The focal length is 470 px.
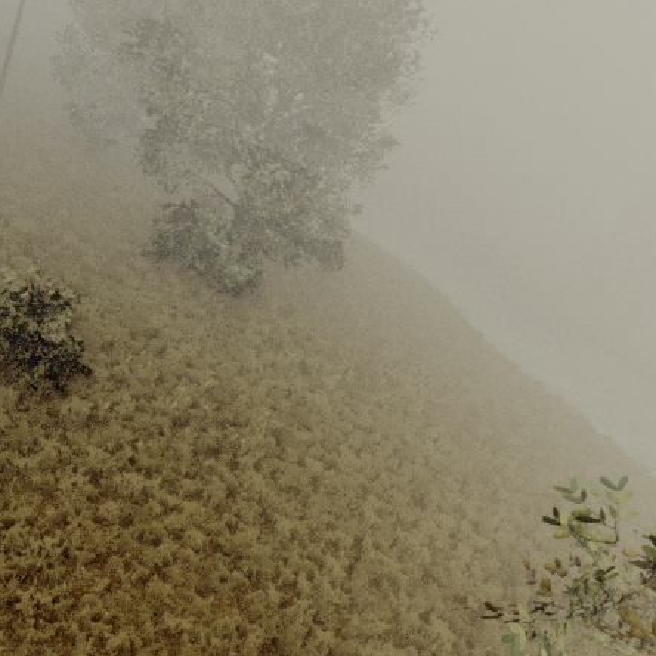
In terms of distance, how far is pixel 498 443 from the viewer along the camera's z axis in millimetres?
19443

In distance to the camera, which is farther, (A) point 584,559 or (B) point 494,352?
(B) point 494,352

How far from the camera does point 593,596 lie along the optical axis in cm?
367

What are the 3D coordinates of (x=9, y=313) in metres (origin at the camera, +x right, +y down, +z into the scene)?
(-7.31, -0.30, 10.56)

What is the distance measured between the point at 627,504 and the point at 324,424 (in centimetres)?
1362

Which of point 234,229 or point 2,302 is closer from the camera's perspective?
point 2,302

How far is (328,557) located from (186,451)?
4.34 m

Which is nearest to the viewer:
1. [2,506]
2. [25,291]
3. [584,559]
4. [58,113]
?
[2,506]

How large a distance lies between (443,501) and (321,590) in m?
6.08

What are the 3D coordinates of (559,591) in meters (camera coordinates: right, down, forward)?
(6.58, 7.56, 13.44)

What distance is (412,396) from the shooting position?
65.7ft

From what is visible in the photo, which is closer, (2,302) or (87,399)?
(2,302)

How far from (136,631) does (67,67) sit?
2996 centimetres

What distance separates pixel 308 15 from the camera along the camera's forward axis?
1801 centimetres

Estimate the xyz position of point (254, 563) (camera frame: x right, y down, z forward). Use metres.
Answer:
(-1.61, 5.16, 10.03)

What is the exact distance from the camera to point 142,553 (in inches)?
349

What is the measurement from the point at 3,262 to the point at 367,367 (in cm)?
1388

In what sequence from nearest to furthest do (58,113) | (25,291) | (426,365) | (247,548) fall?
(247,548), (25,291), (426,365), (58,113)
